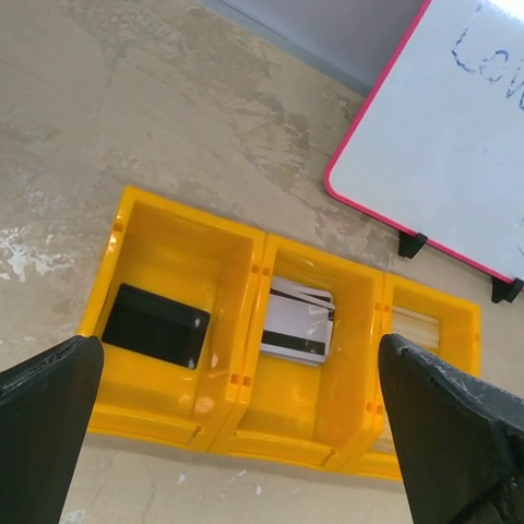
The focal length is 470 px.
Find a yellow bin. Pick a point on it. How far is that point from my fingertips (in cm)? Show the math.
Where the fingertips would meet: at (237, 346), depth ≈ 14.8 cm
Yellow bin: at (301, 419), depth ≈ 44.4 cm
Forward = object depth − fingertip depth = 44.4 − 14.8 = 29.6 cm
Right of the fingertips ≈ 4.5 cm
Down from the fingertips ≈ 12.0 cm
Straight-line distance = √(forward² + right² + down²) = √(29.6² + 4.5² + 12.0²) = 32.3 cm
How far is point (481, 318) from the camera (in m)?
0.576
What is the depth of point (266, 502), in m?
0.411
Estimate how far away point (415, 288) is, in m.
0.440
